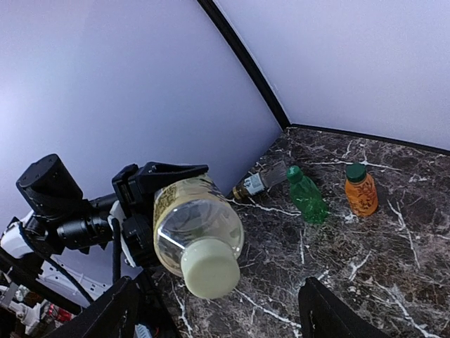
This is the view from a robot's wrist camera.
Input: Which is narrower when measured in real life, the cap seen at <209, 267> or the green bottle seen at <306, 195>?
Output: The cap.
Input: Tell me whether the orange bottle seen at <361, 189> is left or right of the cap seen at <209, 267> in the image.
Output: Right.
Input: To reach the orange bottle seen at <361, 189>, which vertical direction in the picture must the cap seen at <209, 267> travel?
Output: Up.
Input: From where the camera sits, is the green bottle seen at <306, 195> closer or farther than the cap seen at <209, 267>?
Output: Farther.
